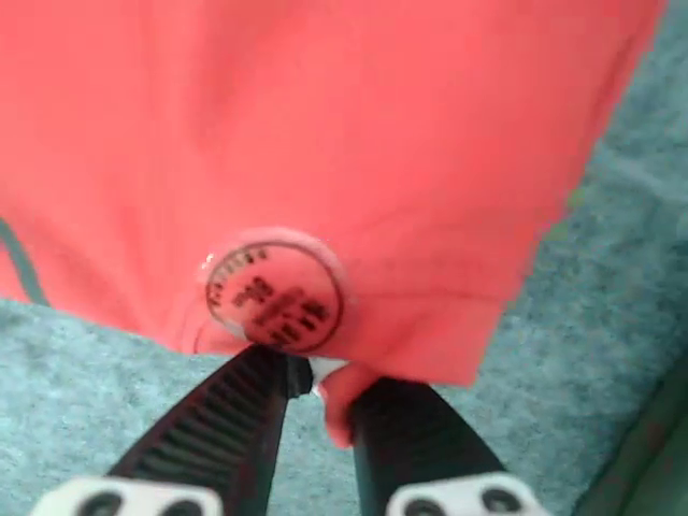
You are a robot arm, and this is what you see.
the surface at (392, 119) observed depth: 9 centimetres
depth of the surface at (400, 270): 11 centimetres
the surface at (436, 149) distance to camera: 9 centimetres
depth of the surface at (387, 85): 9 centimetres
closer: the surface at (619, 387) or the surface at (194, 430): the surface at (194, 430)
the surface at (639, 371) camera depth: 13 centimetres
